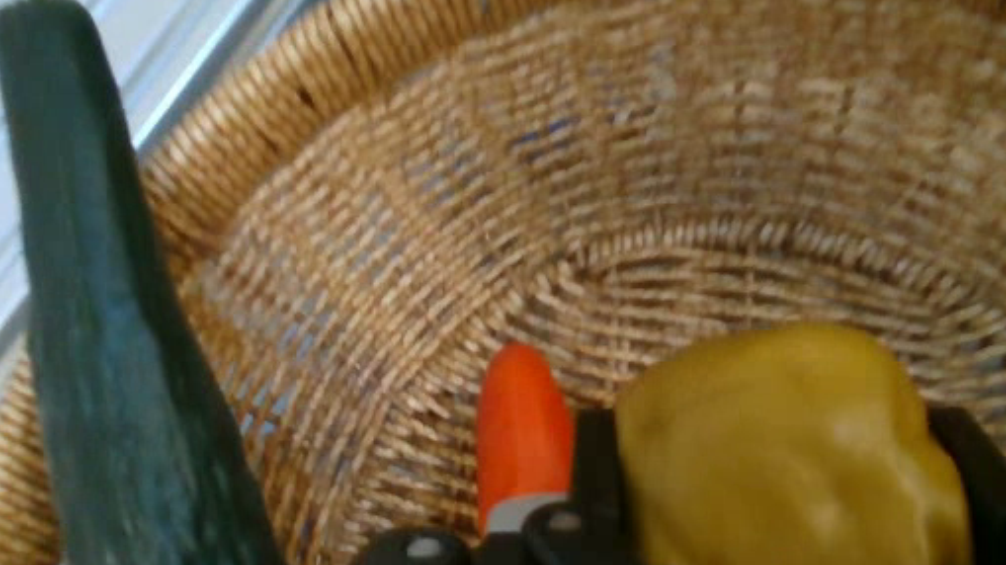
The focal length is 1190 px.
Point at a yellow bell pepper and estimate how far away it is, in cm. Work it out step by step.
Position in the image: (795, 486)
Opposite edges: (632, 525), (959, 476)
Size in pixels = √((959 − 632)² + (525 − 476)²) = 331 px
Physical size ≈ 4.1 cm
Distance from the camera = focal length × physical size ÷ size in pixels = 1190 × 4.1 ÷ 331 = 14.7 cm
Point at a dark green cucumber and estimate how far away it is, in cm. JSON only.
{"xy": [125, 445], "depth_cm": 19.2}
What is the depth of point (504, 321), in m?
0.275
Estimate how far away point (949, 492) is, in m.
0.145
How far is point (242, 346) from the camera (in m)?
0.257
